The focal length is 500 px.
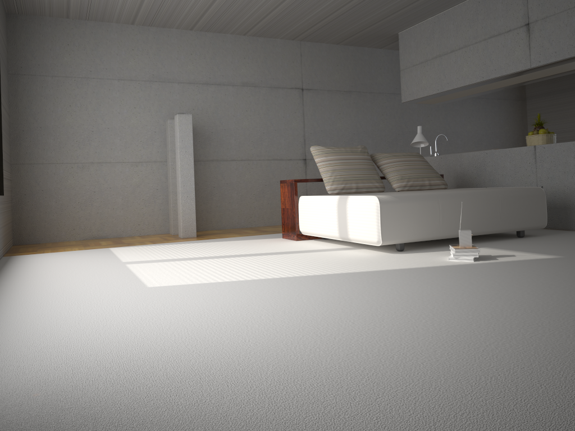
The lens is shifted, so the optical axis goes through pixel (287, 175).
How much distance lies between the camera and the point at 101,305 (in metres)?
2.84

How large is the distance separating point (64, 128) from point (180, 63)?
1.96 metres

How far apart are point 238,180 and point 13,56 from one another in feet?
11.9

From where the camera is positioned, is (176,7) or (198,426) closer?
(198,426)

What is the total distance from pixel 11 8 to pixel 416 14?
5673mm

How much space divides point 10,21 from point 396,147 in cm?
657

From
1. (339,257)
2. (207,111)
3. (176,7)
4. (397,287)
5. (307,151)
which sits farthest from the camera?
(307,151)

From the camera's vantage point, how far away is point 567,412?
4.34ft

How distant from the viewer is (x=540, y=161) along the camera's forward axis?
599cm

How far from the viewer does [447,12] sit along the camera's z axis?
7.31 meters

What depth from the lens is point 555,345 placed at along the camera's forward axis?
185cm

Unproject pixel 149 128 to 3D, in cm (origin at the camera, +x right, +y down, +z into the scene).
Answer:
(-207, -71, 745)

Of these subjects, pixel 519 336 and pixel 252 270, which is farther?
pixel 252 270

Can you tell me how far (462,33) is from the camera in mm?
7059

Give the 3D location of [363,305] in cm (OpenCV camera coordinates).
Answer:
(39, 67, 258)

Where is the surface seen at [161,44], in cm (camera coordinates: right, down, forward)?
(-192, -201, 757)

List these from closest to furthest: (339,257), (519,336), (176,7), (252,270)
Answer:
(519,336) → (252,270) → (339,257) → (176,7)

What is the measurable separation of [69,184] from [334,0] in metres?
4.47

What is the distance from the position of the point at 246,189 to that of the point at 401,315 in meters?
5.85

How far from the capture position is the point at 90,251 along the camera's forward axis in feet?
18.2

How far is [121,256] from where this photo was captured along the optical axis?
503cm

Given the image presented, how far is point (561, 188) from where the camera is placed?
5742 mm

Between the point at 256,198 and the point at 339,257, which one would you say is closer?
the point at 339,257
